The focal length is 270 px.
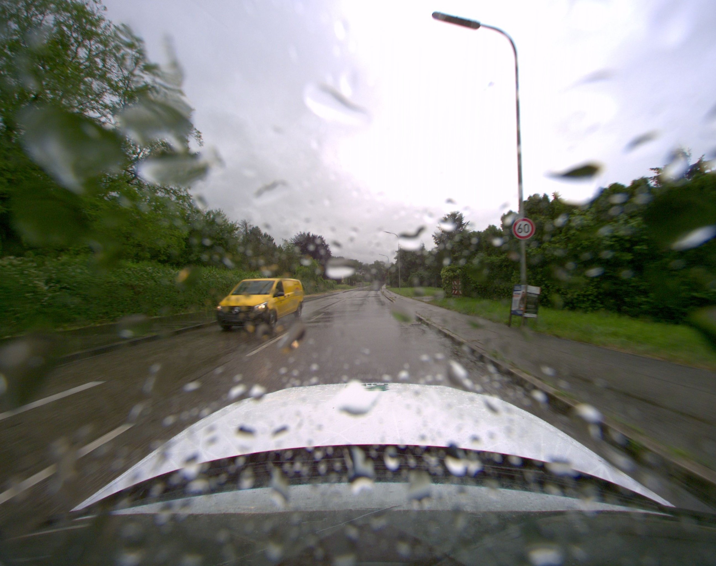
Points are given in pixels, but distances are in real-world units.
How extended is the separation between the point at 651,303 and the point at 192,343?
13.2 metres

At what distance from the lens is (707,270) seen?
6770mm

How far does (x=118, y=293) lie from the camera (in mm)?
11003

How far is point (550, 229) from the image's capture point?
1104cm

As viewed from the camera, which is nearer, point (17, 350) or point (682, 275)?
point (682, 275)

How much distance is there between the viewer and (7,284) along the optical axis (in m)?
7.98

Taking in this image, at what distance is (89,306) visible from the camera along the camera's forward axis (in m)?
10.1

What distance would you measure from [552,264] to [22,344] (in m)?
18.5

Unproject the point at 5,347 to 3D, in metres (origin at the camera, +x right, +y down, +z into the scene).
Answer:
(-10.43, 1.90, 7.81)

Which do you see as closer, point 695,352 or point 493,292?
point 695,352

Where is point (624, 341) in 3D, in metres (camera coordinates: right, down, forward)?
(5.04, 1.14, 5.17)

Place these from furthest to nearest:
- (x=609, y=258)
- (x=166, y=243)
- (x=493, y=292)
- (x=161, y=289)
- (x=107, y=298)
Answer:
(x=493, y=292), (x=166, y=243), (x=161, y=289), (x=107, y=298), (x=609, y=258)

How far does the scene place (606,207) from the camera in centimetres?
906

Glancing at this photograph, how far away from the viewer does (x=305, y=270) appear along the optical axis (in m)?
39.0

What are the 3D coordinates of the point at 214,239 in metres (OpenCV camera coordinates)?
(-12.23, -3.42, 22.05)

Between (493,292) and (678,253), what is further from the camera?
(493,292)

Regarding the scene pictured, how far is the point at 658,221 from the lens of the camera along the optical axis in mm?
7945

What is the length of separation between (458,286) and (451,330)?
14.2m

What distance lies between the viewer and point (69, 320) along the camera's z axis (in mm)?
9543

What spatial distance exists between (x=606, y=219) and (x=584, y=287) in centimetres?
244

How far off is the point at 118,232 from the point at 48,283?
18.2 ft

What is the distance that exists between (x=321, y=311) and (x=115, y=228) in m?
10.7

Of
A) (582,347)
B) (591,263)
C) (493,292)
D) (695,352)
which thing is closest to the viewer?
(695,352)
